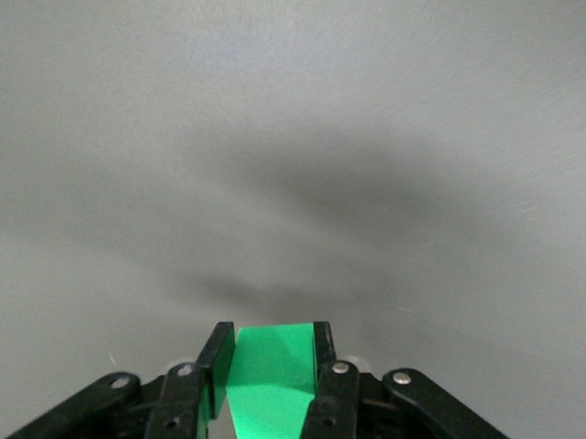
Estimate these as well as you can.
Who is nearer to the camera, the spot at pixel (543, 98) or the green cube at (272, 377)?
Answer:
green cube at (272, 377)
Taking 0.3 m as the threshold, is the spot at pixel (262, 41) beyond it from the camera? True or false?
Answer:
false
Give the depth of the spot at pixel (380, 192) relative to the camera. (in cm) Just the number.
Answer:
19.5
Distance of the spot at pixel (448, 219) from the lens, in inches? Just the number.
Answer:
7.8
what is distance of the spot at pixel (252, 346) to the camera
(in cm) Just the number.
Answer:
14.8
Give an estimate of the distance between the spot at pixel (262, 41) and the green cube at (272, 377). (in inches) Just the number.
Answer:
5.9
